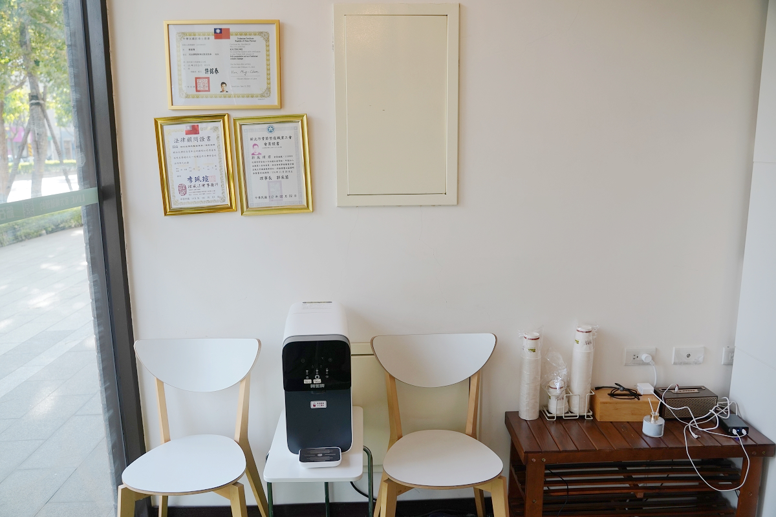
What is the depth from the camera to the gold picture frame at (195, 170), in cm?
206.0
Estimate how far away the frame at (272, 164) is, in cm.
207.2
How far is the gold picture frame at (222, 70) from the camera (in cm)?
200.5
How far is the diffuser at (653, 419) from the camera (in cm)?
207.6
